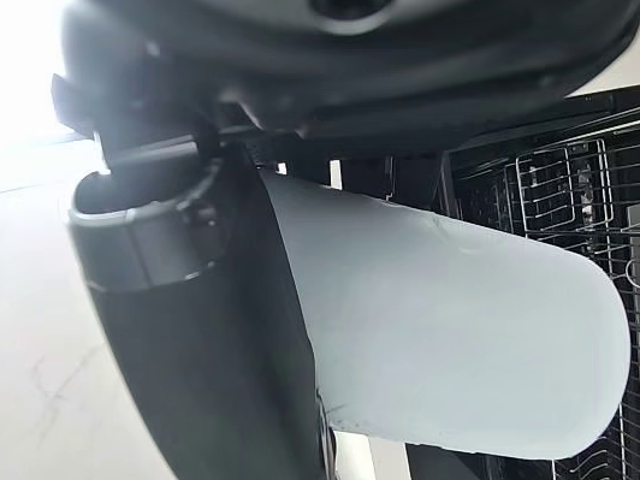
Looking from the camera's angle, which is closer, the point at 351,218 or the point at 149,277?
the point at 149,277

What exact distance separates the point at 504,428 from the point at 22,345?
729 mm

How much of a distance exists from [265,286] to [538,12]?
0.058 m

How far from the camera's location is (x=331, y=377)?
9.5 cm

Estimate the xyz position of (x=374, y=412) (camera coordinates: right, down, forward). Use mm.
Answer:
(16, 49, 101)

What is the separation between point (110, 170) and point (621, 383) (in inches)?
5.74

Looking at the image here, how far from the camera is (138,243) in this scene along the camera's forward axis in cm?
5.8

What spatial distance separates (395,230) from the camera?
10.2cm

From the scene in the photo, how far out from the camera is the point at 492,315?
107 millimetres

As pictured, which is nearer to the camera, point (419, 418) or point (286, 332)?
point (286, 332)

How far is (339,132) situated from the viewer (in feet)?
0.208

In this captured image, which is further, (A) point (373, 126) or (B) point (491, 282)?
(B) point (491, 282)

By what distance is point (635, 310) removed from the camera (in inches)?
19.04

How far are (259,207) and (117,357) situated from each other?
0.124 feet

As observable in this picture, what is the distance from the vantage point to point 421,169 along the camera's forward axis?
12.4 cm

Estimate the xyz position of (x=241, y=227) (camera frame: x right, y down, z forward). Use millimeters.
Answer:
(-14, -2, 65)

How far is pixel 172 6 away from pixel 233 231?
32 mm

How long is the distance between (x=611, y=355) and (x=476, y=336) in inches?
1.75

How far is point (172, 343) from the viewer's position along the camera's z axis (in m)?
0.063

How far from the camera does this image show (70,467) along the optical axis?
57.4 cm

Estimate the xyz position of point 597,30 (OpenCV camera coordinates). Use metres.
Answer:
(0.037, -0.028, 0.050)
